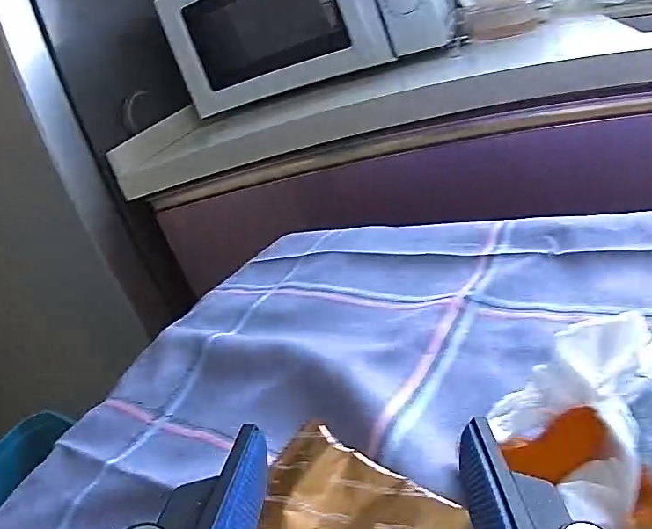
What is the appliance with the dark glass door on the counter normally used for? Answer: It is normally used for heating food and drinks.
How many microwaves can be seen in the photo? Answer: Just one
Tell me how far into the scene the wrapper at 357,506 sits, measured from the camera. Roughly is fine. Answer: 0.22 meters
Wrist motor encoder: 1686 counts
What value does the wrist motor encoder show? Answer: The wrist motor encoder shows 1686 counts.
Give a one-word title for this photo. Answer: Kitchen
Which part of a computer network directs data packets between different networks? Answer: A router
